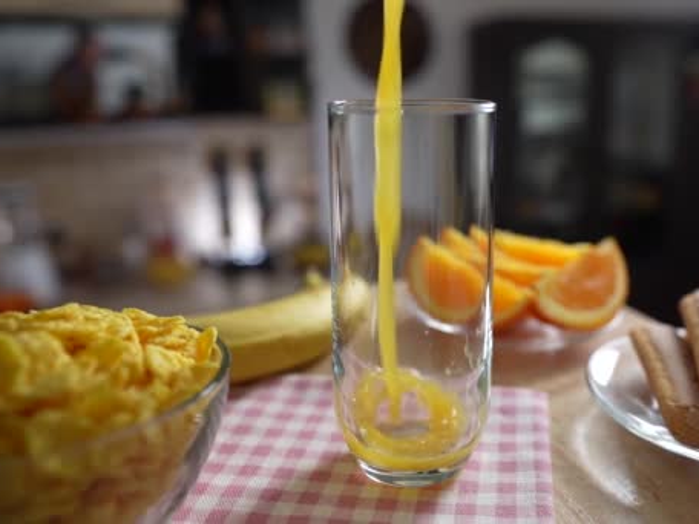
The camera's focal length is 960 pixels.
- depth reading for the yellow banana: 0.508 meters
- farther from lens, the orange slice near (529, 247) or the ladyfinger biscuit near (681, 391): the orange slice
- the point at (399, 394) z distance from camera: 0.433 meters
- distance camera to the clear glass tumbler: 0.423 meters
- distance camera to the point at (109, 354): 0.353 meters
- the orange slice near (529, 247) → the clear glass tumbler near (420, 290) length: 0.207 meters
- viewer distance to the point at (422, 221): 0.412 meters
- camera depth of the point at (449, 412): 0.431 meters
